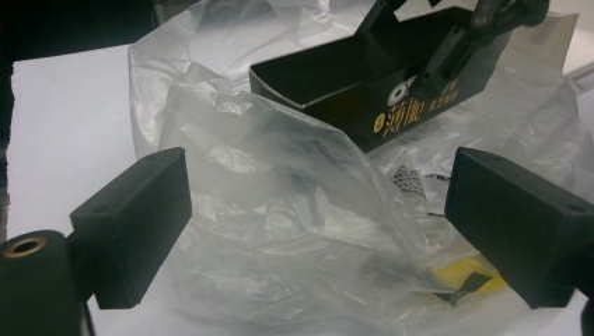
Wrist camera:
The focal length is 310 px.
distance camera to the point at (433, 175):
22 cm
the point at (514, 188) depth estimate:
7 cm
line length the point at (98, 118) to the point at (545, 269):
32 cm
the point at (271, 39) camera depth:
42 cm
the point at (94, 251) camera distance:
7 cm
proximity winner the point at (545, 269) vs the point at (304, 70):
the point at (545, 269)
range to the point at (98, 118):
27 cm
